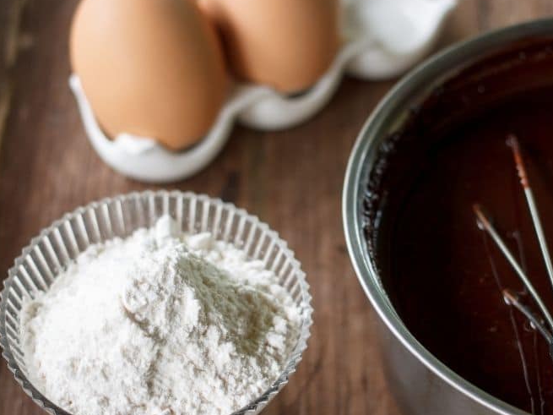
Depth of the white flour at (159, 331) from the viewer, in inches? Round it. 14
The spot at (338, 383): less than 10 inches from camera? No.
Tell me the distance from the viewpoint to the brown egg at (147, 59). In inches, please. Round it. 16
